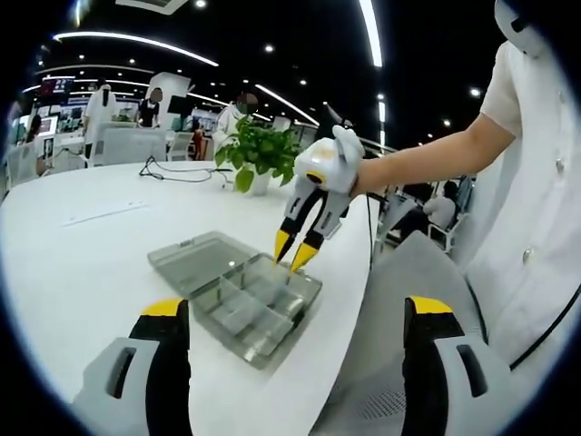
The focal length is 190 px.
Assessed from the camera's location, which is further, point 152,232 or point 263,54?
point 263,54

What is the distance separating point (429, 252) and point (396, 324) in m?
0.16

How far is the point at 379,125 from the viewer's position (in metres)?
4.68

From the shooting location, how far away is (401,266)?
0.34m

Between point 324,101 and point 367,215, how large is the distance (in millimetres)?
4676

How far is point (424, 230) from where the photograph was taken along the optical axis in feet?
7.46

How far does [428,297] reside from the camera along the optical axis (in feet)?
0.71

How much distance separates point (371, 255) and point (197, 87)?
20.761 ft

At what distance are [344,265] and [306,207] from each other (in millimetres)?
231

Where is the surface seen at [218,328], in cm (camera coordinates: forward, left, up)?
(17.0, 8.3, -12.0)

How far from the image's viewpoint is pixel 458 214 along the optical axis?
1952mm

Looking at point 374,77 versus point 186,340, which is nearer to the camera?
point 186,340

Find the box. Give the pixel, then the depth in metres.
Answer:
[236,291], 0.216 metres

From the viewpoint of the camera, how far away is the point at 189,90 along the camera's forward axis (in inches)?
167.12

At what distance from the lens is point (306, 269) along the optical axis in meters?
0.39

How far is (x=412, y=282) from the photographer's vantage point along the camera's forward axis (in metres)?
0.28

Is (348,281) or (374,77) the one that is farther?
(374,77)

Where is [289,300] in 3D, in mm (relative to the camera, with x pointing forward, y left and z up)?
(288, 9, -133)
